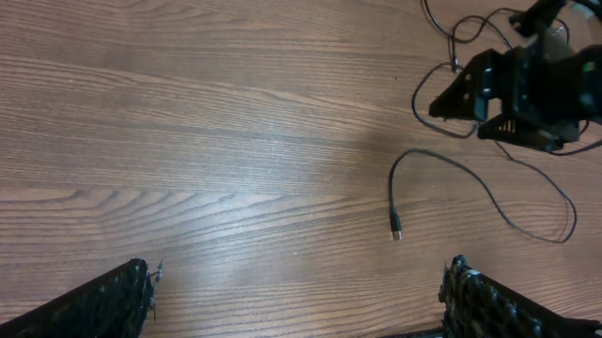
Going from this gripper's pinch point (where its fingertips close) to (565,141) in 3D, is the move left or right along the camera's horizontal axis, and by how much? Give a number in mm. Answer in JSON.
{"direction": "right", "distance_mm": 256}

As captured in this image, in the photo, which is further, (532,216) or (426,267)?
(532,216)

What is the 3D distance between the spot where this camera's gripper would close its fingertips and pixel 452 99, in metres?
0.303

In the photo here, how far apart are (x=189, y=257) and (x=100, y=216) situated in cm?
11.5

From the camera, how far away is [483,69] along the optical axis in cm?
28.4

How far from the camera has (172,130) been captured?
40.9cm

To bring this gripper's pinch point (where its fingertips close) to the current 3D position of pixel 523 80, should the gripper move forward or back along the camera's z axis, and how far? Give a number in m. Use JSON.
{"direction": "forward", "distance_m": 0.177}

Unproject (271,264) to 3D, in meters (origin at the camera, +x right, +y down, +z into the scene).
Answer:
(-0.041, 0.128, 0.413)

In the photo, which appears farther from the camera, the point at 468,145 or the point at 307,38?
the point at 468,145

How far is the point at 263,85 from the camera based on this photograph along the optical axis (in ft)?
1.540

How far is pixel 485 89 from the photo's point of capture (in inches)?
11.10

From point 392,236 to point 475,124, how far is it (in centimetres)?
30.5

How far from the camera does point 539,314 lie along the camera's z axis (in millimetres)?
64

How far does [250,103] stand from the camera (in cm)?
45.6

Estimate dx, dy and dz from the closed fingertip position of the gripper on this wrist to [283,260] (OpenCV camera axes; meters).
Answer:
(-0.024, 0.092, 0.324)

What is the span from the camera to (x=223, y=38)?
18.29 inches

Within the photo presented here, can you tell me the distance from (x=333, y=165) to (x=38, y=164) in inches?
14.84

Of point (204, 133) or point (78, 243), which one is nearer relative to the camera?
point (78, 243)

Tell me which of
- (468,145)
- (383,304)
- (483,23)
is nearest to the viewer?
(383,304)

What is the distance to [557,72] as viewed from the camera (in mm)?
258

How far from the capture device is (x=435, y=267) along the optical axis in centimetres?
49.9

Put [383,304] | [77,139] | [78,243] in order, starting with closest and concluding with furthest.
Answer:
[78,243], [77,139], [383,304]

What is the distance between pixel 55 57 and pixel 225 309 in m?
0.383

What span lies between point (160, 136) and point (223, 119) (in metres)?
0.087

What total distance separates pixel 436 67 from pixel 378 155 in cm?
24.8

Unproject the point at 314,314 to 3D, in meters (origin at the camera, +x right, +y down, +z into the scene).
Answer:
(0.017, 0.200, 0.417)

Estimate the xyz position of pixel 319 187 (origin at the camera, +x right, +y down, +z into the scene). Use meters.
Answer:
(0.026, 0.027, 0.461)
